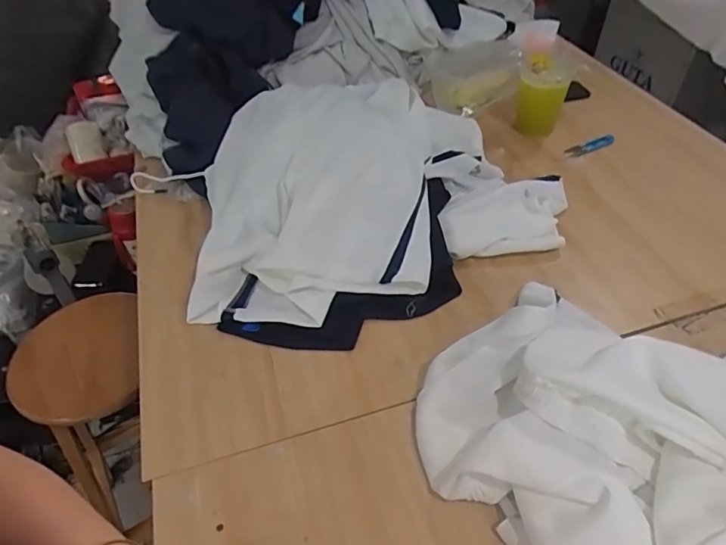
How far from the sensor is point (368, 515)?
57.7 cm

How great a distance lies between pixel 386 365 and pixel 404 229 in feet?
0.700

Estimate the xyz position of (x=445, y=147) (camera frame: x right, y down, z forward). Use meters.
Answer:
(0.145, -0.219, 0.905)

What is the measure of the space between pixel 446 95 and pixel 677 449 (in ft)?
2.952

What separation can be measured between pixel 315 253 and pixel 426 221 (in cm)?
18.5

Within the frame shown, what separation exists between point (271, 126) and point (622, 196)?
67.2 centimetres

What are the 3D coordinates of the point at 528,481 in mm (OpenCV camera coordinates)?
(173, 217, 535)

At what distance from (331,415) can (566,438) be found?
0.925 ft

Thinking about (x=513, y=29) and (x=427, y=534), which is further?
(x=513, y=29)

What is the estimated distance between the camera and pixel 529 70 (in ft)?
3.406

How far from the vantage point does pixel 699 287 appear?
847 millimetres

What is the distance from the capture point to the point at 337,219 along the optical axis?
77.4 cm

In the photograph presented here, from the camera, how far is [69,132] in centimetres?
135.7

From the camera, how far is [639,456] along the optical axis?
0.569 m

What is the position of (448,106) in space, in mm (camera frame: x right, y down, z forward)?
(203, -393, 1214)

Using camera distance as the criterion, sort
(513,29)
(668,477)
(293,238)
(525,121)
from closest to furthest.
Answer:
1. (668,477)
2. (293,238)
3. (525,121)
4. (513,29)

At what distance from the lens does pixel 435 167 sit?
907 mm

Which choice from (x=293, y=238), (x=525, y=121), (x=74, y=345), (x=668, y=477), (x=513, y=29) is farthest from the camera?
(x=513, y=29)

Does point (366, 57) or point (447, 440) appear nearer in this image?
point (447, 440)

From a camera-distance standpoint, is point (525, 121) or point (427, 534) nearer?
point (427, 534)

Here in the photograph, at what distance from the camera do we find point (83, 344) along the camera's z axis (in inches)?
37.32

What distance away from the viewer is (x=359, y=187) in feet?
2.590

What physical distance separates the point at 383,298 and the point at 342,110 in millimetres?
321
